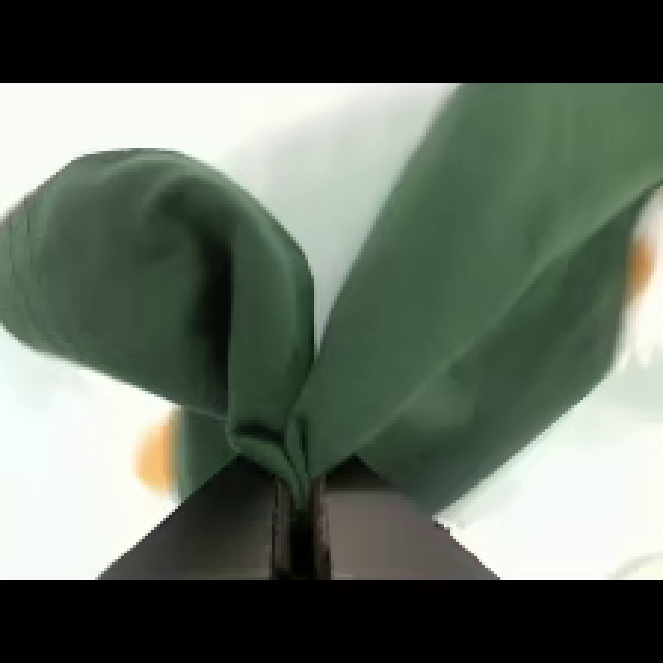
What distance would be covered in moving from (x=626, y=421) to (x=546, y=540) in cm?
9.4

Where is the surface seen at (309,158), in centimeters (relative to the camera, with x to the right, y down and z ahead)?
(0.0, -10.0, 38.6)

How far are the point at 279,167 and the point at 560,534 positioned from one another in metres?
0.29

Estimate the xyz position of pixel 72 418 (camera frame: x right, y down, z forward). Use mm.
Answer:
(-120, 39, 361)

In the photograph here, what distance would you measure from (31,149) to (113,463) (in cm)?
16.1

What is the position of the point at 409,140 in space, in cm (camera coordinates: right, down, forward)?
(5.8, -11.6, 40.6)

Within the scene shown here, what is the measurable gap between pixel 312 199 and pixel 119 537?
8.17 inches

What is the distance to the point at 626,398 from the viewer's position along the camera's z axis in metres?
0.46

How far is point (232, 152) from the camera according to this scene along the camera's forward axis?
37.1cm

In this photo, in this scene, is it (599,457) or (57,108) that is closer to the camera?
(57,108)

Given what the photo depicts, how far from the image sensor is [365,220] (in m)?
0.40

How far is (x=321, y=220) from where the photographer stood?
0.39 m

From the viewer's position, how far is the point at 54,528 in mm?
363

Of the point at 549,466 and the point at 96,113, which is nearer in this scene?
the point at 96,113

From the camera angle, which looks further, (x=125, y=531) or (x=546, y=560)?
(x=546, y=560)

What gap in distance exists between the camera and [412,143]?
407 millimetres

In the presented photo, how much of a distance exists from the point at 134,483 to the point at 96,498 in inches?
0.81

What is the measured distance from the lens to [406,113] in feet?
1.32

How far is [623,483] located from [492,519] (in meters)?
0.10

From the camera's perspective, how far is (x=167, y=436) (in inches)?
14.81

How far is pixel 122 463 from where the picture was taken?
14.60 inches
